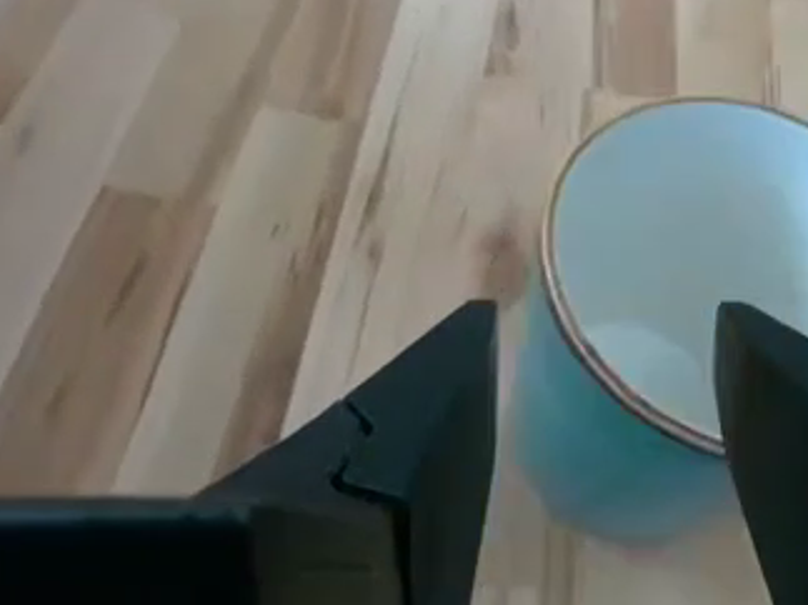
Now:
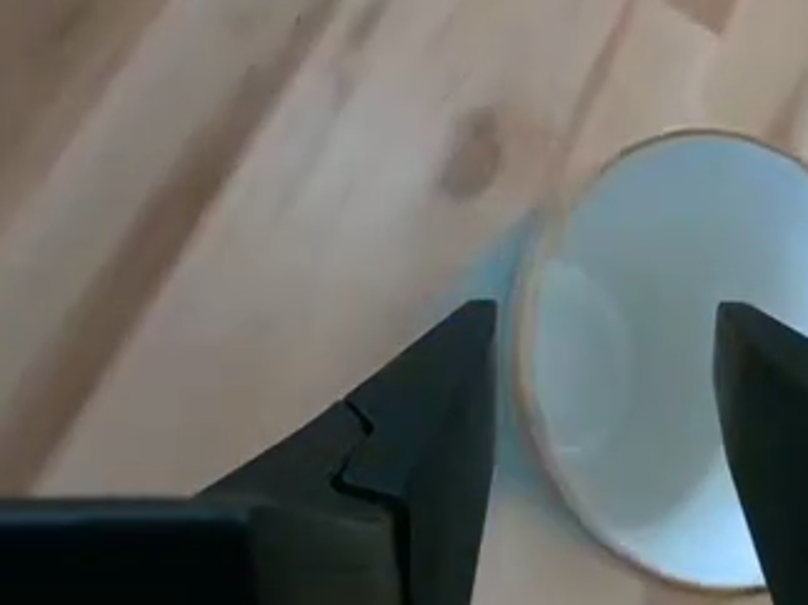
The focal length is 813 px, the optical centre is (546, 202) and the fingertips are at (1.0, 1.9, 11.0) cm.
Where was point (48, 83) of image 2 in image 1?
[128, 329]
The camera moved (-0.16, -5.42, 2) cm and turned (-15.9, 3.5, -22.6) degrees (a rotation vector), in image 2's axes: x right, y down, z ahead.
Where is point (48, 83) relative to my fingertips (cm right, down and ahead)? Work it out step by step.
In image 1: (128, 329)
Lens distortion: small
With the camera's turn undone = (128, 329) rotated by (15.9, -3.5, 22.6) degrees = (81, -83)
Shift in y = -83 - 83 = -166 px
Pixels from centre = -83 - 202 = -285 px
Depth = (focal length * move down - pixels from centre * move ahead) / shift = (813 * (-5.42) - (-285) * 2) / (-166) = (-4406.46 - (-570)) / (-166) = -3836.46 / (-166) = 23.1 cm
Right of the camera: about -14.3 cm
Down from the camera: about -3.4 cm
From the fingertips = (right, down, depth) - fingertips = (-14.3, -3.4, 23.1) - (1.0, 1.9, 11.0) = (-15.3, -5.3, 12.1) cm
Would closing now pinch that exact spot? no
